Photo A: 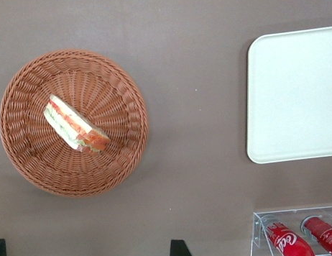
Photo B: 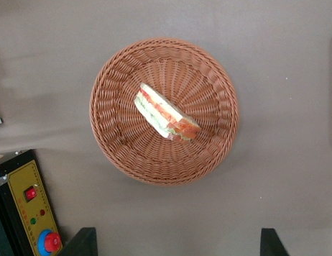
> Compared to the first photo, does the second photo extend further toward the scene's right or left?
left
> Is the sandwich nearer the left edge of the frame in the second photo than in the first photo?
no
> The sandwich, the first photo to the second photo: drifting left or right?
right
